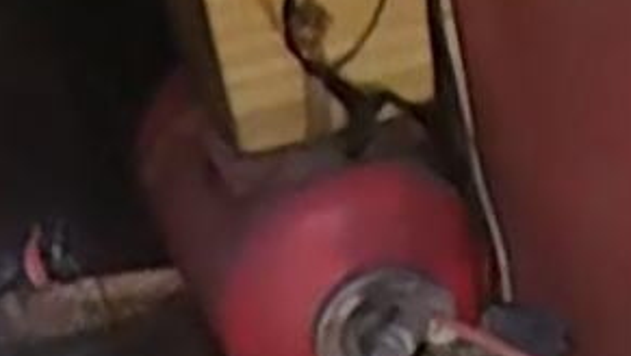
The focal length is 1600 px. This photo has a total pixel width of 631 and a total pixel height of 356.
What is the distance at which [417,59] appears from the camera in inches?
69.47

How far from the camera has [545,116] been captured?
156.4 cm

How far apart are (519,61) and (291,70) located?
23.8cm

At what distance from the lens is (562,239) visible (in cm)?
159.8

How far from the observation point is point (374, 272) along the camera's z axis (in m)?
1.688

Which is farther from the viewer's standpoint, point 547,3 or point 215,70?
point 215,70

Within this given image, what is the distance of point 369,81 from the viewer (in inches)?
69.32

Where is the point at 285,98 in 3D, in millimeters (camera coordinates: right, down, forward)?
(-32, -84, 1698)

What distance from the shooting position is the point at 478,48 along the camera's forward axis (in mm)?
1757

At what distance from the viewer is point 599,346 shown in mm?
1552

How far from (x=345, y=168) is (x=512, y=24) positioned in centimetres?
23.8

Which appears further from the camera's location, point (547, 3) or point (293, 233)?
point (293, 233)

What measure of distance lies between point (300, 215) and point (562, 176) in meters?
0.312

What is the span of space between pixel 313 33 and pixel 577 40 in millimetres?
360

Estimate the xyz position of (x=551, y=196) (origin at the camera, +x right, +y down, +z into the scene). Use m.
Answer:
(0.238, 0.018, 1.601)

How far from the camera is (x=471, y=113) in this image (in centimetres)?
181.8

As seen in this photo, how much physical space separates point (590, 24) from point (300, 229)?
46.9cm

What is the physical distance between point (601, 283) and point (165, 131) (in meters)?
0.559

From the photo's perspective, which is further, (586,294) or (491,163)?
(491,163)

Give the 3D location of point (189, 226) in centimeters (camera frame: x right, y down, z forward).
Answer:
(-14.1, 5.5, 181.7)

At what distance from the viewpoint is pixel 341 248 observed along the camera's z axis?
1.732m

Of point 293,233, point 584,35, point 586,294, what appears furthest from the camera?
point 293,233

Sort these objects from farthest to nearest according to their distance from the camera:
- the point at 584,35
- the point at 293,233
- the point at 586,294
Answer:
the point at 293,233 → the point at 586,294 → the point at 584,35
